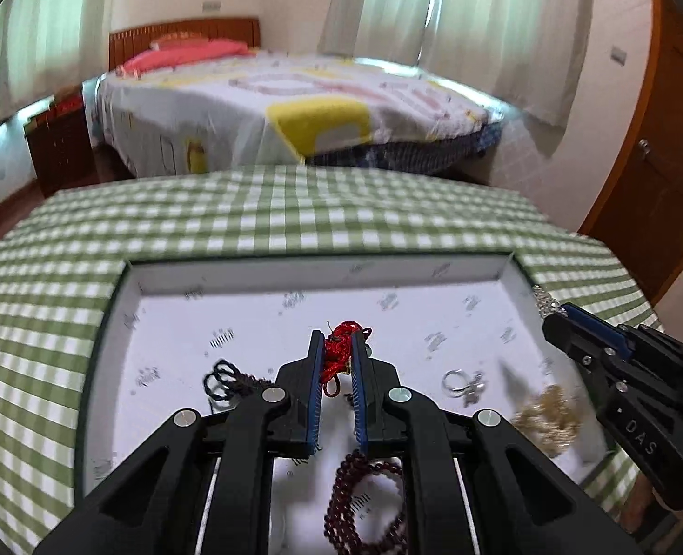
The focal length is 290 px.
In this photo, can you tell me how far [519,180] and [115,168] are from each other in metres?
2.482

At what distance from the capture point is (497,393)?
0.570 feet

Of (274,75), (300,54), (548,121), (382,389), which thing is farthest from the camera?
(300,54)

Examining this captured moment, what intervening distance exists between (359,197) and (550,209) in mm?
1545

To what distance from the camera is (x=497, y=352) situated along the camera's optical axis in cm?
19.8

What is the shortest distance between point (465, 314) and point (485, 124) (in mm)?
1294

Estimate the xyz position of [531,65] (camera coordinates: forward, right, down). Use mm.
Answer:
(895, 963, -1054)

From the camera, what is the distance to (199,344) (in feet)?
0.560

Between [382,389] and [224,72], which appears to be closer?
[382,389]

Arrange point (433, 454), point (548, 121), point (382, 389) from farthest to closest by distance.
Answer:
point (548, 121)
point (382, 389)
point (433, 454)

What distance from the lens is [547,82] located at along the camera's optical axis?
35.05 inches

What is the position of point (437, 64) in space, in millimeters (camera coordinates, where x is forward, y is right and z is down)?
(1219, 548, -1193)

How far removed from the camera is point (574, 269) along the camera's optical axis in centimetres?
30.9

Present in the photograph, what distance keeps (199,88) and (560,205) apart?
68.56 inches

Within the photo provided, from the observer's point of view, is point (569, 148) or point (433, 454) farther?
point (569, 148)

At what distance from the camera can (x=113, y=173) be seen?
127.1 cm

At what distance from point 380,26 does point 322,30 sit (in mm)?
594

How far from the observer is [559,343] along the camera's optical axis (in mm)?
129

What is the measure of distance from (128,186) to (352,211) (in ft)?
1.072

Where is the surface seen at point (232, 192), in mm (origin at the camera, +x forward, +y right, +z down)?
(309, -127, -99)

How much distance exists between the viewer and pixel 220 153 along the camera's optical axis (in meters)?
0.433

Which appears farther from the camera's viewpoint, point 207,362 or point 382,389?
point 207,362

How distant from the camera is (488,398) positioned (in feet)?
0.560
